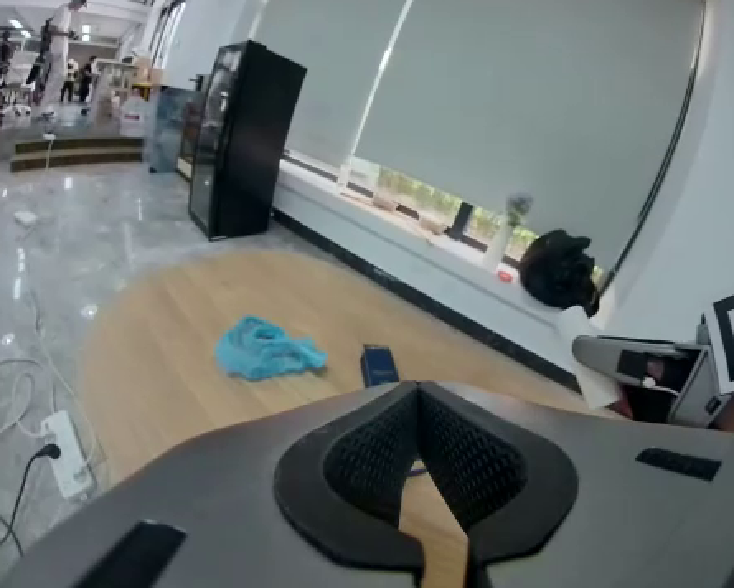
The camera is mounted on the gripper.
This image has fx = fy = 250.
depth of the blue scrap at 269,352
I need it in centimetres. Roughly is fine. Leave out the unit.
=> 29
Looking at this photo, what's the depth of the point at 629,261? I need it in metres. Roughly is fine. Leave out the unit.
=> 0.82
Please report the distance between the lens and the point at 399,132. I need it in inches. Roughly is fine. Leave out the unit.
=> 50
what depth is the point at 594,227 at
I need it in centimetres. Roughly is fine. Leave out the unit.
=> 89
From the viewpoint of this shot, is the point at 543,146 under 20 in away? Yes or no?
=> no
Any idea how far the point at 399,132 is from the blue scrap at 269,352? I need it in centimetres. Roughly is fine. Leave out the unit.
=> 142
